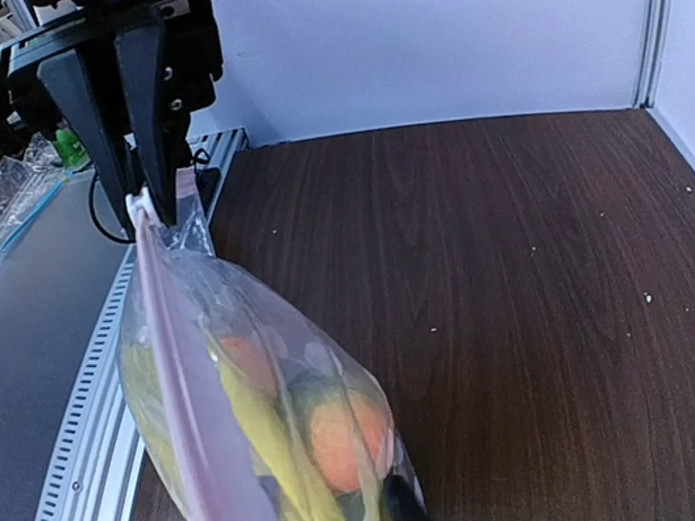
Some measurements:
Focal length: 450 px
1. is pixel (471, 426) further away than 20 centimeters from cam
Yes
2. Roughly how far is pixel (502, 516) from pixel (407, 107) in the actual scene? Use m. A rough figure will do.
0.60 meters
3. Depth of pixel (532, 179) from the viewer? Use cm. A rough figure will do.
54 centimeters
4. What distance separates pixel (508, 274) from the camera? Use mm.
453 millimeters
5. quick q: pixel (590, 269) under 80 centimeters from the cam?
Yes
